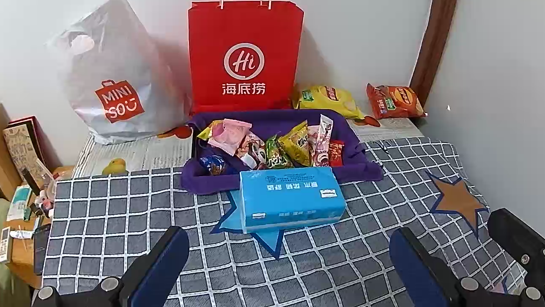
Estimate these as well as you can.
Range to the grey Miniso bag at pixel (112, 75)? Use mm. 389 millimeters
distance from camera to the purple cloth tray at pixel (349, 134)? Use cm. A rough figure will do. 56 centimeters
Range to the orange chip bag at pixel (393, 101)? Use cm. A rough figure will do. 71 centimeters
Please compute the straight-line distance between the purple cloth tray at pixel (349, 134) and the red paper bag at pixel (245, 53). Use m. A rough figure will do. 0.28 meters
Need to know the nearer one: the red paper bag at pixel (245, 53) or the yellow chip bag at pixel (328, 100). The red paper bag
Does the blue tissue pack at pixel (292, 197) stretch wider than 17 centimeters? No
